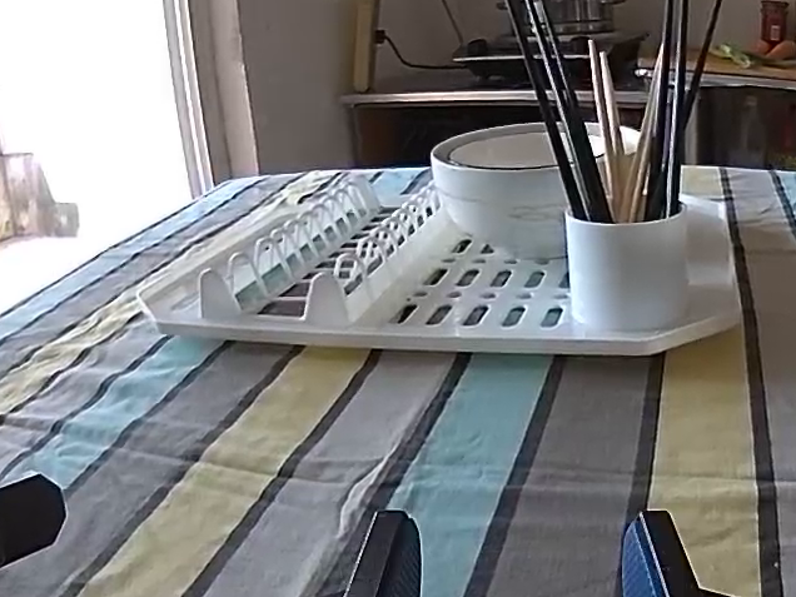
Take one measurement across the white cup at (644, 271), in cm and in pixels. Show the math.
True size ≈ 6.3 cm
Endpoints: (569, 275), (687, 270)
Apparent size = √((687 − 569)² + (275 − 270)²) = 118 px
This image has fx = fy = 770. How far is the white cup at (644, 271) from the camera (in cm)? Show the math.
Distance = focal length × true size ÷ apparent size = 770 × 6.3 ÷ 118 = 41.1 cm
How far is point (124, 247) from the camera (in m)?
0.668
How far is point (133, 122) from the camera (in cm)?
145.9
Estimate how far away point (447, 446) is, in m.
0.344
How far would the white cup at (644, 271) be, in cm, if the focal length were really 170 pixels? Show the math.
Distance = focal length × true size ÷ apparent size = 170 × 6.3 ÷ 118 = 9.1 cm
